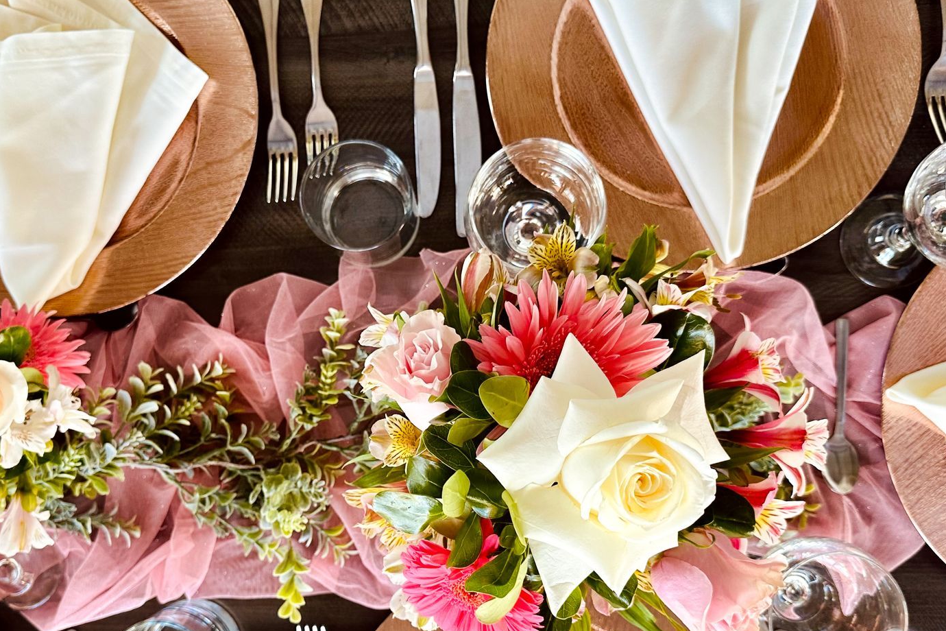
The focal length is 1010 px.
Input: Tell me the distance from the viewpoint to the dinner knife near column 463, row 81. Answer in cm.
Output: I'd estimate 76.4 centimetres.
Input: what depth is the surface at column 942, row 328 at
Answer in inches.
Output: It's 28.0 inches away.
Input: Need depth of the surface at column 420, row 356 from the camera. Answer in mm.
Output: 495 millimetres from the camera.
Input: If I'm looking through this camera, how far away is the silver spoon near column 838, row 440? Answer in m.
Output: Roughly 0.728 metres from the viewpoint.
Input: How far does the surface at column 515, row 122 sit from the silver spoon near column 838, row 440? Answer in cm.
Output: Somewhere around 32.8 centimetres.
